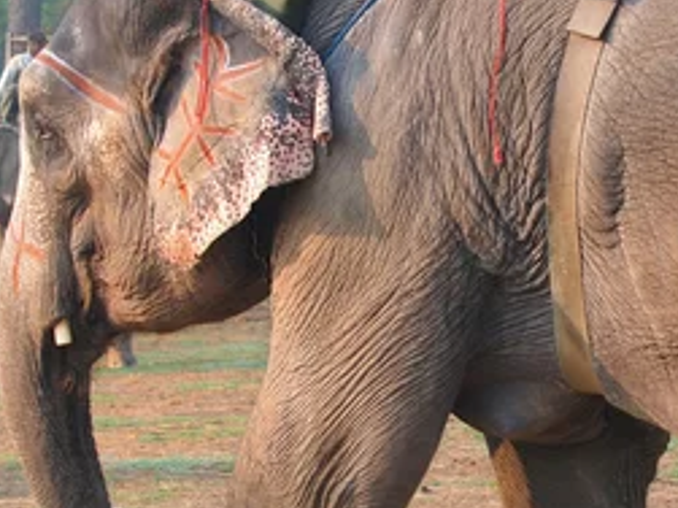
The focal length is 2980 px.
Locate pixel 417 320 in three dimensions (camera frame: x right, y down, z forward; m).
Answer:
(0.15, 0.13, 5.63)

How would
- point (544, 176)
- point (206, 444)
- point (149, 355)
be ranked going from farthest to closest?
point (149, 355) > point (206, 444) > point (544, 176)

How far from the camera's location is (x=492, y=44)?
5.69m

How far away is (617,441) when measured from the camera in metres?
6.16

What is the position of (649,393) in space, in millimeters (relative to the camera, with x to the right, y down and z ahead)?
(574, 257, 5489)

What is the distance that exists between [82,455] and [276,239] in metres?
0.78

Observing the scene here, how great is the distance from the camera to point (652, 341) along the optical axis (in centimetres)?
542

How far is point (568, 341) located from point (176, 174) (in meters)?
0.96

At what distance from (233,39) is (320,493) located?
1001 millimetres

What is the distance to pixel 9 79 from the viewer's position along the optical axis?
1988 cm

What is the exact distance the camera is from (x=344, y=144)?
5.80 meters

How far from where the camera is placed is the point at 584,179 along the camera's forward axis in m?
5.49

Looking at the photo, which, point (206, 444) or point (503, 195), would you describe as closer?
point (503, 195)

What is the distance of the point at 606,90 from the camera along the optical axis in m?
5.45

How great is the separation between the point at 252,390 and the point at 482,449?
452 cm

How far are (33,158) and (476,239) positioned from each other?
48.5 inches

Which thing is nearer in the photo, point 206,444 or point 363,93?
point 363,93

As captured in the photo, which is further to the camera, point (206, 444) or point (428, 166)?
point (206, 444)

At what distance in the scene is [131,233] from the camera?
6.30m

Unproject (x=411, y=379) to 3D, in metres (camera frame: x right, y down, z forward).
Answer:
(0.14, 0.24, 5.61)

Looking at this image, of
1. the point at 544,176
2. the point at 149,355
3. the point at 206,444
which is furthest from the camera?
the point at 149,355

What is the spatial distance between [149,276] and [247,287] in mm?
206

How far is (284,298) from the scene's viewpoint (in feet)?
19.1
